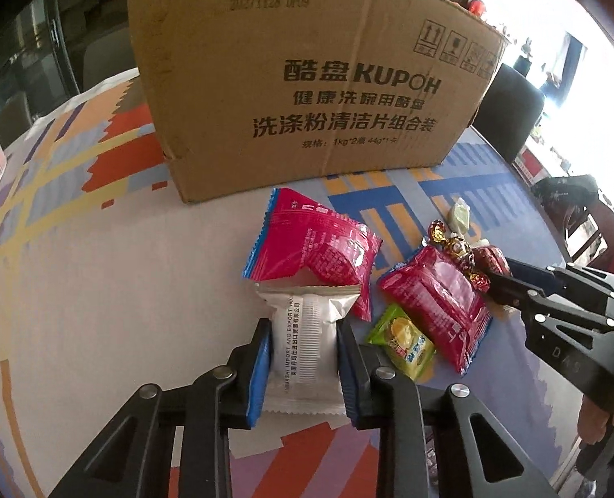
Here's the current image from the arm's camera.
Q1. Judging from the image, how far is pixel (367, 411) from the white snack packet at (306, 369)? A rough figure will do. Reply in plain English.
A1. My estimate is 4 cm.

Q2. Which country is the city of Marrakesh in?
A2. Morocco

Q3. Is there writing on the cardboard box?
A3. Yes, there is writing on the cardboard box.

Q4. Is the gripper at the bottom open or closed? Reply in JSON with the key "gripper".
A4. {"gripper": "open"}

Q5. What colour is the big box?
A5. The big box is brown.

